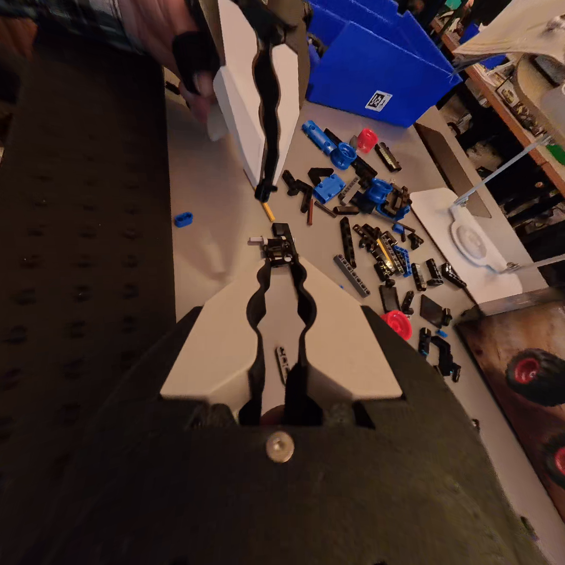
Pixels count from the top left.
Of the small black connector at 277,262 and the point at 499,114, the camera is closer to the small black connector at 277,262.
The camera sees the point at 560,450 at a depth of 23.1 cm.
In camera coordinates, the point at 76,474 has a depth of 4.9 cm.
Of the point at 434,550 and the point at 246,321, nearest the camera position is the point at 434,550.
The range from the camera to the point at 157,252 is 16.9 cm.
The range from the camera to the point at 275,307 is 21.0 cm.
